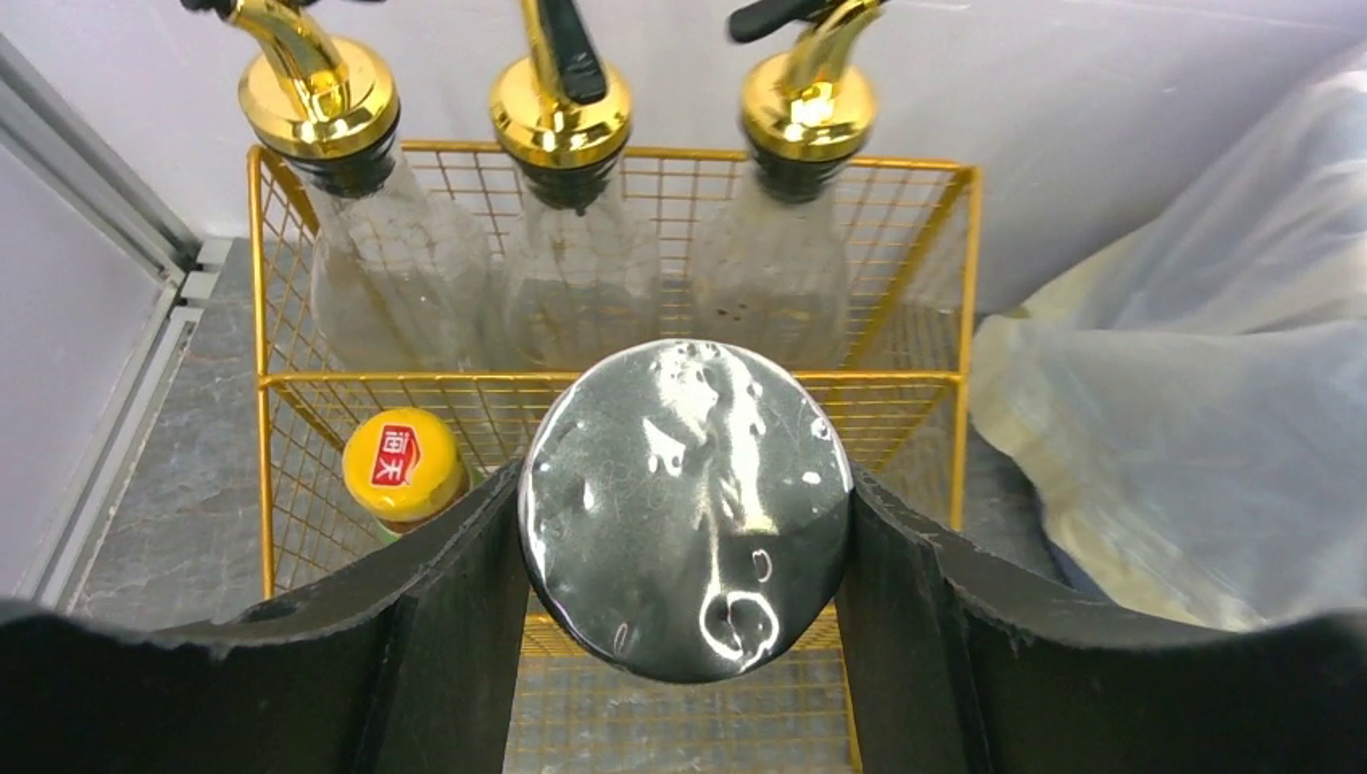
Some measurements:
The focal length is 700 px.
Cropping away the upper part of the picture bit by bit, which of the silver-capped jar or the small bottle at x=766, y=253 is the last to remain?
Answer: The silver-capped jar.
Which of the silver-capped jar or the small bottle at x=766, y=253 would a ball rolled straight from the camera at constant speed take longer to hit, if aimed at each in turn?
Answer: The small bottle.
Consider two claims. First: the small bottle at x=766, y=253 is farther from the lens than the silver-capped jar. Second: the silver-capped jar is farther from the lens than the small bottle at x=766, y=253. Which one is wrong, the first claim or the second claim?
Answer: The second claim.
